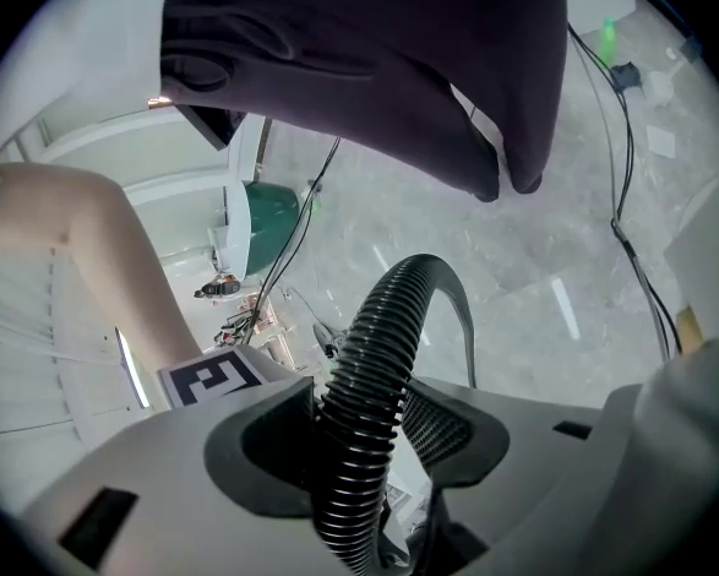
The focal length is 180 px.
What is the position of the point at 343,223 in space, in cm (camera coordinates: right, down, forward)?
(-10.2, -41.4, 115.3)

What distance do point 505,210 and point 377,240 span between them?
0.635 metres

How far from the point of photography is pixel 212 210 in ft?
6.659

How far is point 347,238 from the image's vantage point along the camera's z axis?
3.858 feet

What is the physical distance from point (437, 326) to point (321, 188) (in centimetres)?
114.8

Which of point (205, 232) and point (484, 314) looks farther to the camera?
point (205, 232)

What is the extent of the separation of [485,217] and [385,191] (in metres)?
0.487

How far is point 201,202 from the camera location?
1.860m

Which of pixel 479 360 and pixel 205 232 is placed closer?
pixel 479 360

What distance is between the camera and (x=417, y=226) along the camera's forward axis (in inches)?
32.19

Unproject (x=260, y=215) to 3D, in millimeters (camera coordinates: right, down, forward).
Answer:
(-739, -545, 1236)

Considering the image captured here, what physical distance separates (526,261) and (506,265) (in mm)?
75

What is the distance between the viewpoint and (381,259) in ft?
3.414

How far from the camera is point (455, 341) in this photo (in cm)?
88.5

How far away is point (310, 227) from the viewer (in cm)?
142.0

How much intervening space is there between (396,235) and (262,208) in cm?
101.8

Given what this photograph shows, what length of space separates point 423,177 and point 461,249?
350 millimetres

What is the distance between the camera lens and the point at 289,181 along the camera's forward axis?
1428 mm

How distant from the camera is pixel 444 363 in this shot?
96.8 cm

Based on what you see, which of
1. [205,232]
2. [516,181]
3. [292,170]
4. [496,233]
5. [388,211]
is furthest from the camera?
[205,232]

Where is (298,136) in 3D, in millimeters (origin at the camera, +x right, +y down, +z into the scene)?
(-473, -1175, 1163)

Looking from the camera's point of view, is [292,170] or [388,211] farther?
[292,170]

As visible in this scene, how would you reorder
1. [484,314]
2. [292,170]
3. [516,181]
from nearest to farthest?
[516,181]
[484,314]
[292,170]
